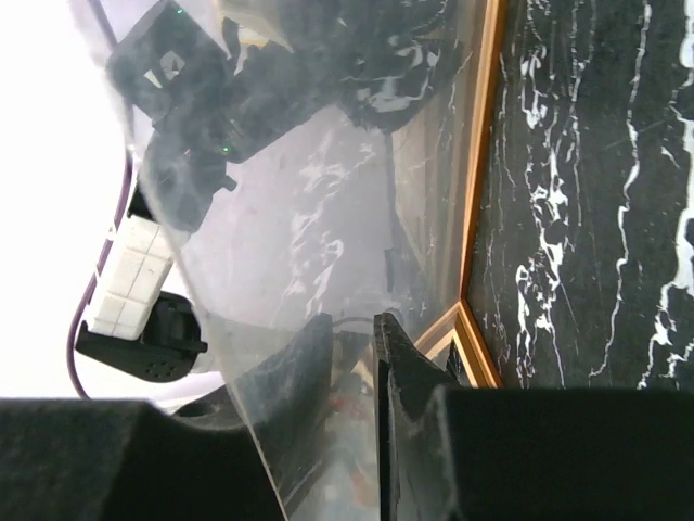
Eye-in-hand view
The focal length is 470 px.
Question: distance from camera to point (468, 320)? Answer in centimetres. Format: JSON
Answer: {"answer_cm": 44.3}

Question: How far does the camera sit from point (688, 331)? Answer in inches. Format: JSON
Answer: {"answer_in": 6.8}

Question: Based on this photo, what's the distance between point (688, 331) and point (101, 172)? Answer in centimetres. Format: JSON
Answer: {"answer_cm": 92.9}

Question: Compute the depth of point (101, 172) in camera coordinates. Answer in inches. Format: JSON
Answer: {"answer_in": 34.5}

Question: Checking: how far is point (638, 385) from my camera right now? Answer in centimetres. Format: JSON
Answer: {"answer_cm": 20.7}

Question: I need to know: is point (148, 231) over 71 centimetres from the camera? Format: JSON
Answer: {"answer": false}

